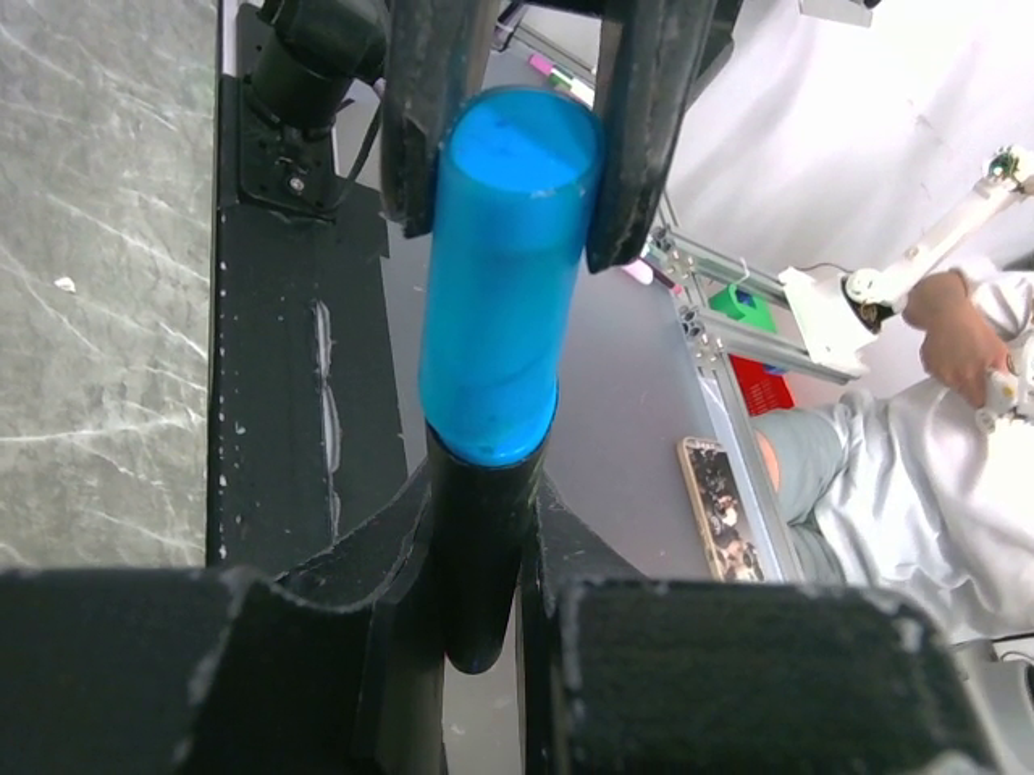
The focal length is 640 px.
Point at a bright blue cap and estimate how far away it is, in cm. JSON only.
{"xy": [522, 157], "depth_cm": 5.7}
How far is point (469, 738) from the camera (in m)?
0.362
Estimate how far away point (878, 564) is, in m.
0.885
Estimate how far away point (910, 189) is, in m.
1.387
